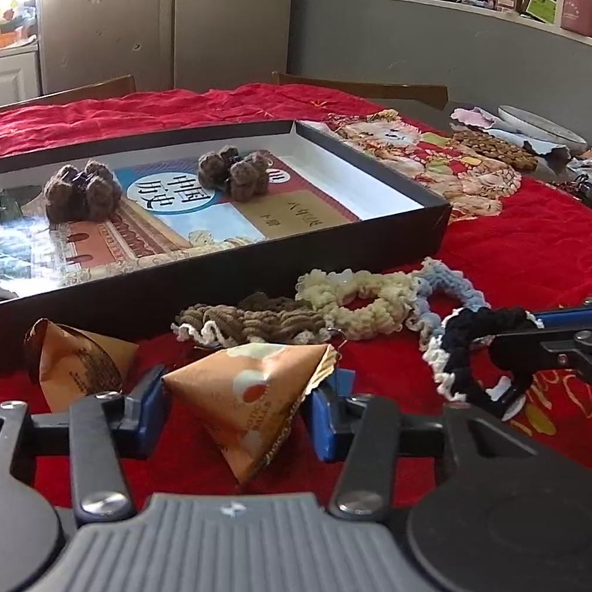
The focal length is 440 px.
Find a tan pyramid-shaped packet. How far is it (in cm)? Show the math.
Pixel: (247, 392)
Opposite edges: (206, 428), (316, 345)
Size in the image = √((316 − 206)² + (428 − 345)²) = 138 px
Real size ≈ 4.5 cm
Distance from the camera = focal length × real size ÷ size in the image = 440 × 4.5 ÷ 138 = 14.3 cm
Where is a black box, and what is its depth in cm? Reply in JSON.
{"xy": [139, 304], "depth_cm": 20.9}
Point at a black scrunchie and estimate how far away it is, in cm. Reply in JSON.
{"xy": [469, 325], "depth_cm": 18.0}
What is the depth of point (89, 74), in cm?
130.3
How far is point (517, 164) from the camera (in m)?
0.554
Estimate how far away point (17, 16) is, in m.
1.469
